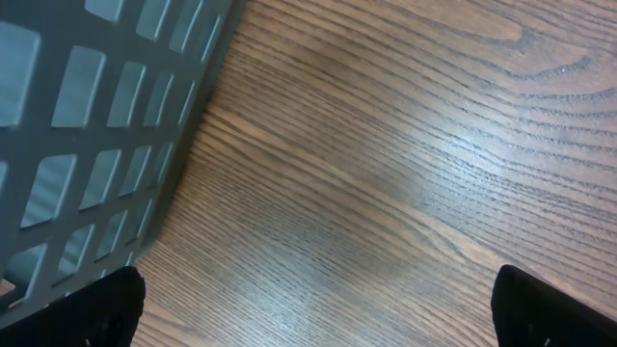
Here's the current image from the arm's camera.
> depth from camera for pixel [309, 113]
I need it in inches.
8.2 inches
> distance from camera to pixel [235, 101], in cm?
21.7 centimetres
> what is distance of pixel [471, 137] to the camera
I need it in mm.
192 millimetres
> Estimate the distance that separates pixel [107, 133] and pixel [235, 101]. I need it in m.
0.105 metres
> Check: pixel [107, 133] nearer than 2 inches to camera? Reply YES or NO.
NO
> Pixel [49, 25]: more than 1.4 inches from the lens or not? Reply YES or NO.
YES
